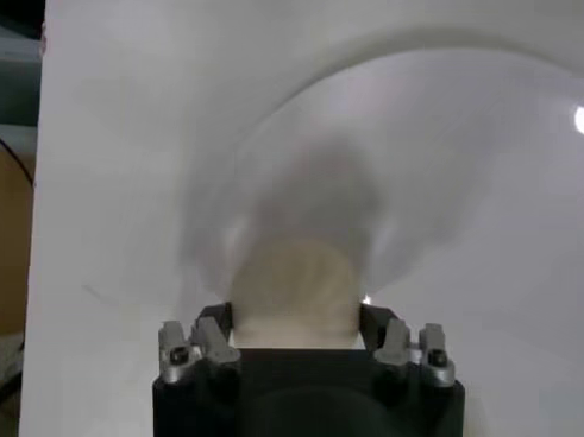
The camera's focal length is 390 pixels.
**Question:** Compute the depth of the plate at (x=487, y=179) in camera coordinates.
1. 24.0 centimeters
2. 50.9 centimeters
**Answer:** 1. 24.0 centimeters

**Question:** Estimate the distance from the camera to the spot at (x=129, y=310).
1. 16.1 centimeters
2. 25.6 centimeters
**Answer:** 2. 25.6 centimeters

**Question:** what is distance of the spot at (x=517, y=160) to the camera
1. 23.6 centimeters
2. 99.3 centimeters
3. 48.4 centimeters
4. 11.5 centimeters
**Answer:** 1. 23.6 centimeters

